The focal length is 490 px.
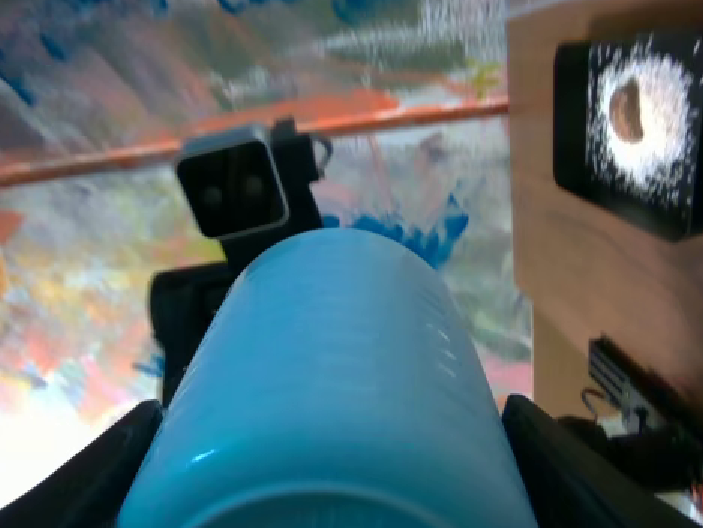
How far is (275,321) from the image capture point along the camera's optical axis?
0.288ft

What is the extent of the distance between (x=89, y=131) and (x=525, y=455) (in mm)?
1022

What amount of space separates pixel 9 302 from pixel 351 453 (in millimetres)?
1207

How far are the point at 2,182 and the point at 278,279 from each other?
1.085 m

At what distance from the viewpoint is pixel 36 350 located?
3.468ft

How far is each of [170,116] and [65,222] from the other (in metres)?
0.314

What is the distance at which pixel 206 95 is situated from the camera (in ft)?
2.965

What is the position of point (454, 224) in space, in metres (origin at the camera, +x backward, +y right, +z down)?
(-1.014, 0.214, -0.083)

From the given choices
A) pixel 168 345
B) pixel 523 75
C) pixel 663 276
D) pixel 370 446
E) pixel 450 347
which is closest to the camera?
pixel 370 446

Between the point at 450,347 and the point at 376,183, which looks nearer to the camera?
the point at 450,347

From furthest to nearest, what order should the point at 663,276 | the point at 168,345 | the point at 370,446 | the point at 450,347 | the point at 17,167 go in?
the point at 17,167
the point at 663,276
the point at 168,345
the point at 450,347
the point at 370,446

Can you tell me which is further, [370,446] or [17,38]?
[17,38]

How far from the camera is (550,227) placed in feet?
2.650

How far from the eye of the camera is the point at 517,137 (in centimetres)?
88.8

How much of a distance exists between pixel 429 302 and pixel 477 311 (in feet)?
3.340

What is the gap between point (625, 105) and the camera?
514 millimetres

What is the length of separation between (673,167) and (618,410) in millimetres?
318

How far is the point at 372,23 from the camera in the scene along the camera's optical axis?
87.7 cm

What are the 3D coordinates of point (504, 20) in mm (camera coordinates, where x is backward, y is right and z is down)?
(-883, 278, -443)

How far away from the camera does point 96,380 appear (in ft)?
3.579

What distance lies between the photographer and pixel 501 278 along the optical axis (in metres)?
1.060

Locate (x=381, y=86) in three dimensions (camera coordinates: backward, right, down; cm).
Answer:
(-91.6, 5.6, -33.6)
